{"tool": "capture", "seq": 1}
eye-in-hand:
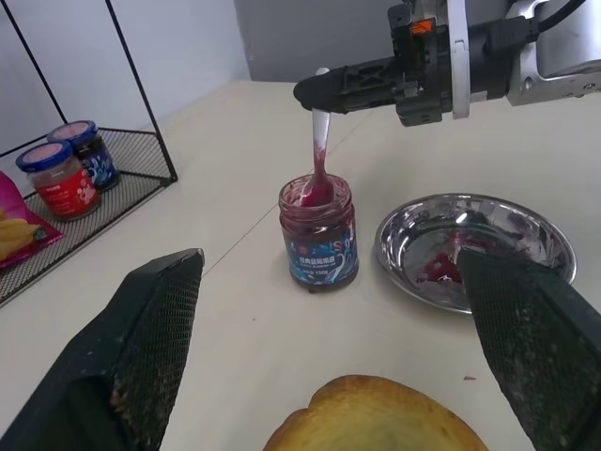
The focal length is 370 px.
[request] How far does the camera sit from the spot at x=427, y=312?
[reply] That's 0.262 m.
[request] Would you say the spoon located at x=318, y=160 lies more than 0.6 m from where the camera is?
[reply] No
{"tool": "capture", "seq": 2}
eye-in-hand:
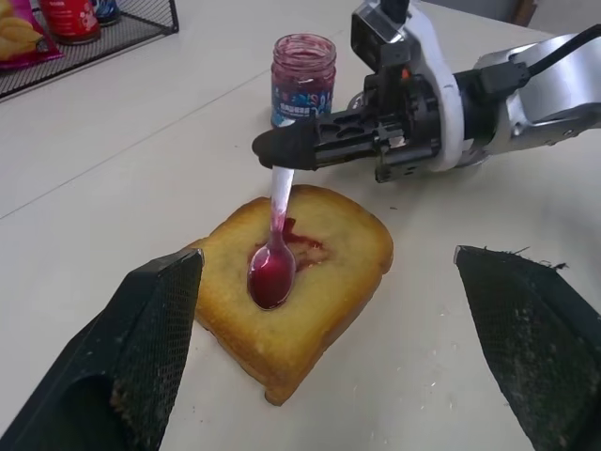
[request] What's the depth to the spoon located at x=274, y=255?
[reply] I'd say 0.212 m.
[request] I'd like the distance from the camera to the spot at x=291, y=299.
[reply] It's 0.208 m away.
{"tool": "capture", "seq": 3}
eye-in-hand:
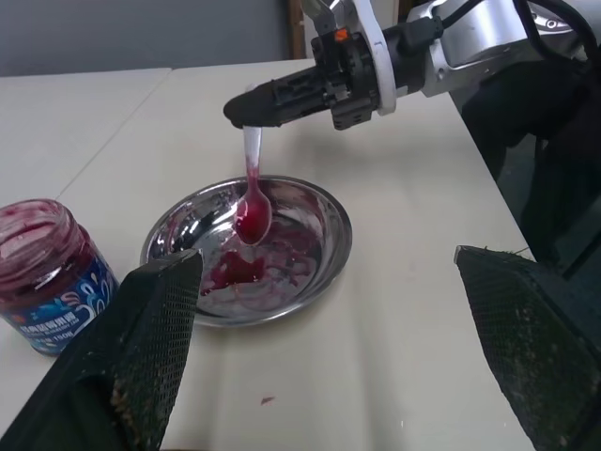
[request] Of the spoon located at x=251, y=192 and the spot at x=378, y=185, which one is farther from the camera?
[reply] It's the spot at x=378, y=185.
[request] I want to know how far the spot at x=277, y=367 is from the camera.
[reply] I'd say 0.197 m.
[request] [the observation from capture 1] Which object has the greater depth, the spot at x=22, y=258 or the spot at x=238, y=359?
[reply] Farther: the spot at x=22, y=258
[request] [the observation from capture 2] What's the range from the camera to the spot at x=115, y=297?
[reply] Looks like 0.068 m.
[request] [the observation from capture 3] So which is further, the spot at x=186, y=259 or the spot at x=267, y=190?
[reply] Probably the spot at x=267, y=190.
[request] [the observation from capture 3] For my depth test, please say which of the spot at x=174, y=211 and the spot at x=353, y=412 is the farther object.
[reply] The more distant is the spot at x=174, y=211.
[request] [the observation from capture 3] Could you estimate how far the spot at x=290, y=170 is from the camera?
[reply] Estimated at 0.337 m.
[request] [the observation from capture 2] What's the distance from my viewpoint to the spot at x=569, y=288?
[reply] Maybe 0.066 m.
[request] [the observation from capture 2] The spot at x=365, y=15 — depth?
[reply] Roughly 0.204 m from the viewpoint.
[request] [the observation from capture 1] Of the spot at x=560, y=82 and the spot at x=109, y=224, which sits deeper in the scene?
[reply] The spot at x=109, y=224, by depth.
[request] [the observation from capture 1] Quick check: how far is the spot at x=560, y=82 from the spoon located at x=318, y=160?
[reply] About 0.142 m.
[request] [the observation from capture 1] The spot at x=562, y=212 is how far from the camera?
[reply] I'd estimate 0.324 m.
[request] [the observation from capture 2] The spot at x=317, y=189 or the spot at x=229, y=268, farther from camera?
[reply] The spot at x=317, y=189 sits farther back.
